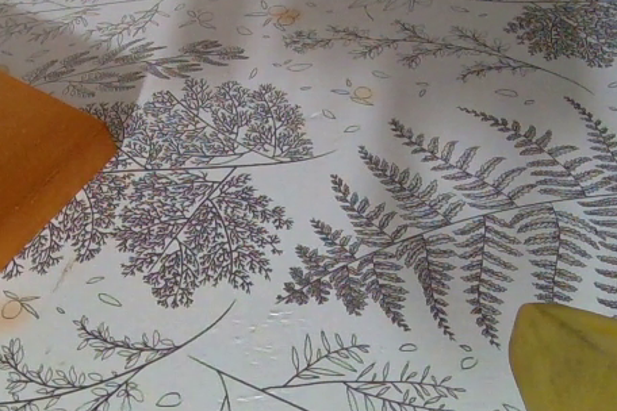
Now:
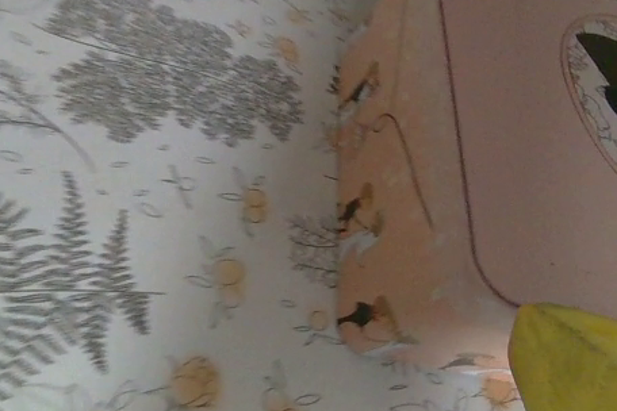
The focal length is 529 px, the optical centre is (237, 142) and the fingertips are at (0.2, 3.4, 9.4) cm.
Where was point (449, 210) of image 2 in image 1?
out of view
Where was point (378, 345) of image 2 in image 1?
out of view
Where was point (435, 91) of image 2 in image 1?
out of view
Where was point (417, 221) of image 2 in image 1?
out of view
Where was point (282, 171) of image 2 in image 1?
out of view
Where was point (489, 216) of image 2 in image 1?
out of view
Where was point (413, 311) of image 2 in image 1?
out of view
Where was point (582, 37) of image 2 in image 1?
out of view
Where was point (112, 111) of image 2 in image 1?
[577, 45]
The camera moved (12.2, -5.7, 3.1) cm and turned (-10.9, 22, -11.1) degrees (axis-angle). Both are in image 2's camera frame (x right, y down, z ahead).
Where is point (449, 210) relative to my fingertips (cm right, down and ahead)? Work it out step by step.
Match in image 1: out of view, so can't triangulate
Depth by eye ≈ 16.5 cm
Right of the camera = (x - centre x) × depth / focal length = (449 - 237) × 16.5 / 529 = 6.6 cm
Down from the camera = (y - centre y) × depth / focal length = (210 - 142) × 16.5 / 529 = 2.1 cm
Offset = (right, down, depth) - fingertips = (6.6, 2.1, 16.5) - (0.2, 3.4, 9.4) = (6.4, -1.3, 7.1) cm
Between the fingers? no
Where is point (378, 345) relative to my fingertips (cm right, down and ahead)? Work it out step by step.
Match in image 1: out of view, so can't triangulate
Depth by eye ≈ 20.3 cm
Right of the camera = (x - centre x) × depth / focal length = (378 - 237) × 20.3 / 529 = 5.4 cm
Down from the camera = (y - centre y) × depth / focal length = (345 - 142) × 20.3 / 529 = 7.8 cm
Offset = (right, down, depth) - fingertips = (5.4, 7.8, 20.3) - (0.2, 3.4, 9.4) = (5.2, 4.4, 10.9) cm
Between the fingers? no
